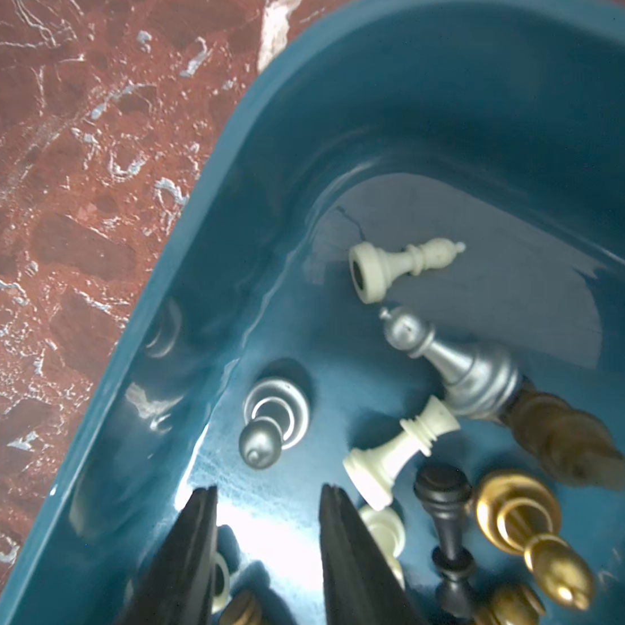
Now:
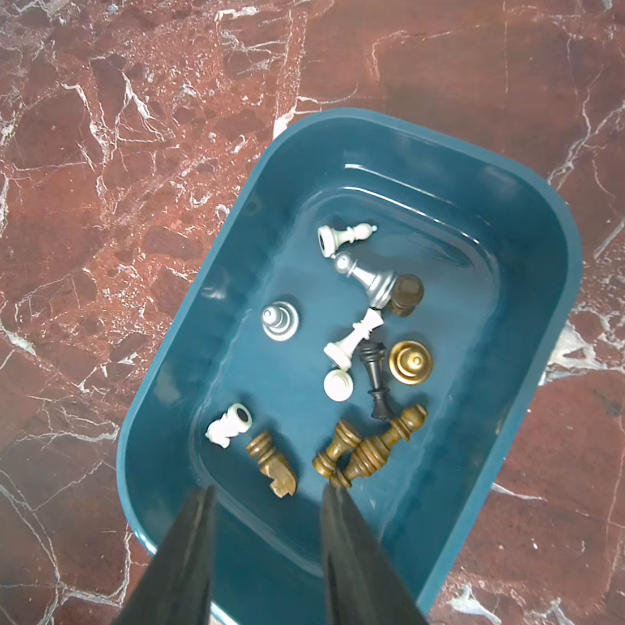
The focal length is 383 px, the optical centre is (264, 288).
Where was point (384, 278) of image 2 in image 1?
[494, 371]
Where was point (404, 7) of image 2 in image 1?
out of view
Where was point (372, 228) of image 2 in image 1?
[457, 249]
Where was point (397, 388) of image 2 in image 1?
[484, 548]
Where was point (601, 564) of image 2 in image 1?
out of view
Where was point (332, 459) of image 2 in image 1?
out of view
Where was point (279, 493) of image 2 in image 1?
out of view
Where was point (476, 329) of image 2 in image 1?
out of view
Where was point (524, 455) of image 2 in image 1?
out of view
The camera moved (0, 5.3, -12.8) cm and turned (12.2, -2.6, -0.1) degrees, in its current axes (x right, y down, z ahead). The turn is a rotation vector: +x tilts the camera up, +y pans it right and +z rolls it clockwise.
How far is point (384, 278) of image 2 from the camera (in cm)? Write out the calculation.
Same point in image 1: (494, 371)
Lens distortion: small
With the camera's turn undone = (494, 371) rotated by (-12.2, 2.6, 0.1) degrees = (537, 467)
Shift in y = 467 − 278 = 189 px
Pixels from centre = 467 − 288 = 179 px
Depth = (focal length × move down − pixels from centre × move ahead) / shift = (383 × 5.3 − 179 × (-12.8)) / 189 = (2029.9 − (-2291.2)) / 189 = 4321.1 / 189 = 22.9 cm
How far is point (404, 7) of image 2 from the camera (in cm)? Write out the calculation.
Same point in image 1: out of view, so can't triangulate
Depth ≈ 28.3 cm
